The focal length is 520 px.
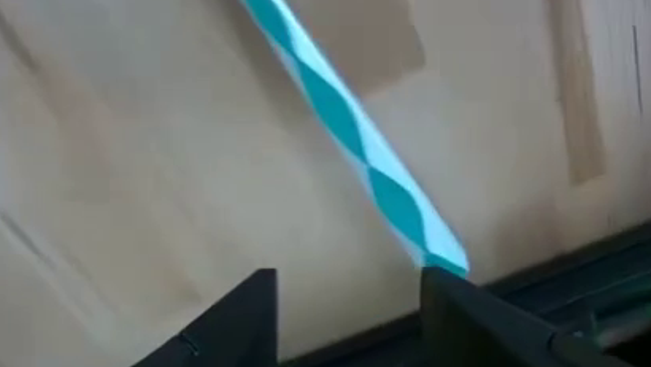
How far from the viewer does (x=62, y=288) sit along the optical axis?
0.164 meters

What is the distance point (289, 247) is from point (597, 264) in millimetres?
101

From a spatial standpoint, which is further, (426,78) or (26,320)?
(26,320)

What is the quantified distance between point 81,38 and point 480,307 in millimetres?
114

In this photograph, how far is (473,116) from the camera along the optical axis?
152 mm

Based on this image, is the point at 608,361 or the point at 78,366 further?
the point at 78,366

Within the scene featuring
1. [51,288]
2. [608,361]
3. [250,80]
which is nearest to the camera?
[608,361]

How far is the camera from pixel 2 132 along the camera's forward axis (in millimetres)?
139

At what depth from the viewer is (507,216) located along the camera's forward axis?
0.169 meters

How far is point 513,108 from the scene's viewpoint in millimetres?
152

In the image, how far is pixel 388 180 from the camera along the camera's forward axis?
0.502 ft

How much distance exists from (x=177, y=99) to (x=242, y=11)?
0.096ft

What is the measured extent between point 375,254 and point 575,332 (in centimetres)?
7.1

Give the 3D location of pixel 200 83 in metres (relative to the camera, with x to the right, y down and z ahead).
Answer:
(-0.034, -0.027, 0.139)

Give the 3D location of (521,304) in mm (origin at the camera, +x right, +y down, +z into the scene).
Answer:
(64, 40, 169)

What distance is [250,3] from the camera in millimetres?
131

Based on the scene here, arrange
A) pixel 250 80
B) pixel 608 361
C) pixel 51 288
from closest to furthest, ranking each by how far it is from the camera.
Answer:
pixel 608 361
pixel 250 80
pixel 51 288

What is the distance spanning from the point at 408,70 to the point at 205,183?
2.62 inches

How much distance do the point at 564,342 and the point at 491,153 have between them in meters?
0.093

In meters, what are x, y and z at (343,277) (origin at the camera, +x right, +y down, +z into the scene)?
(0.006, 0.031, 0.173)

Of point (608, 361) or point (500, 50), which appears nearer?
point (608, 361)

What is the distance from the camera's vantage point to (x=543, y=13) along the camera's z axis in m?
0.141

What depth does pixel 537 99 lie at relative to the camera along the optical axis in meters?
0.152
